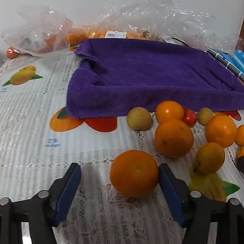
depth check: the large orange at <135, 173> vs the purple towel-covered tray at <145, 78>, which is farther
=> the purple towel-covered tray
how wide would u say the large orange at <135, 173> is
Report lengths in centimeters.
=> 3.8 centimeters
